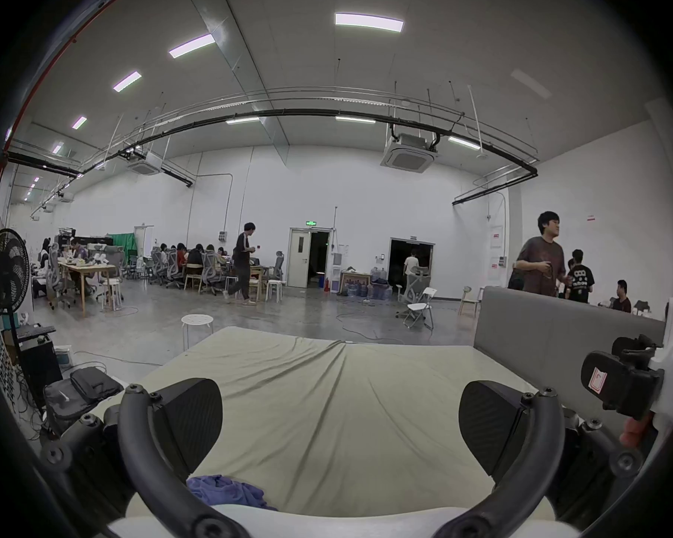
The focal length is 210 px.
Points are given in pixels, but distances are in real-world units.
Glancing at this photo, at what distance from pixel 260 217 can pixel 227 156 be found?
3.20 meters

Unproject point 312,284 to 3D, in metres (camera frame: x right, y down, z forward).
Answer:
(-0.860, 0.537, 7.534)

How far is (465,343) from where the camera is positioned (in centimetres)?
291.2

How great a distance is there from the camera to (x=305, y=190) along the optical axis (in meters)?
7.18

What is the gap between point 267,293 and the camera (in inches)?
189.69

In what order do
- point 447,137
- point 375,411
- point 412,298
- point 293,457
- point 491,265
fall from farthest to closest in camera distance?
point 491,265 > point 447,137 > point 412,298 > point 375,411 > point 293,457

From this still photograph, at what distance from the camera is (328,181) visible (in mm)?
7162

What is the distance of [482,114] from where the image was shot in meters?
3.62

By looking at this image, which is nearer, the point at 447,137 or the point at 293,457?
the point at 293,457

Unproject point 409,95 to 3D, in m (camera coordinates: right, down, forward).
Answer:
(1.730, -4.256, 3.834)

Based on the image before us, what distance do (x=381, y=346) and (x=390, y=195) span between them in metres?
6.77

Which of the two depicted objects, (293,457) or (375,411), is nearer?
(293,457)

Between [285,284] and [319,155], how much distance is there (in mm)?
4852

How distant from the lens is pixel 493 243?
6683mm

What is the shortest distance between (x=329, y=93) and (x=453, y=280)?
736.8 cm

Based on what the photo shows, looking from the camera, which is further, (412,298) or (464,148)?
(464,148)

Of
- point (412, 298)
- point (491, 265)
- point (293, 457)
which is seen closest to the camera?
point (293, 457)

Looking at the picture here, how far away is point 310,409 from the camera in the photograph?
0.70m

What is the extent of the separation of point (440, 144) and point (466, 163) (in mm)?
1614

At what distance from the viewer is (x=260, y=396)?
28.52 inches

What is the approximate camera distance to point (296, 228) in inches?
284.91

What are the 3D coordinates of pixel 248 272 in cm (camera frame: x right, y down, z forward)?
(-206.9, 8.2, 474.2)

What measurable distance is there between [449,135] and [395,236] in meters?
4.34
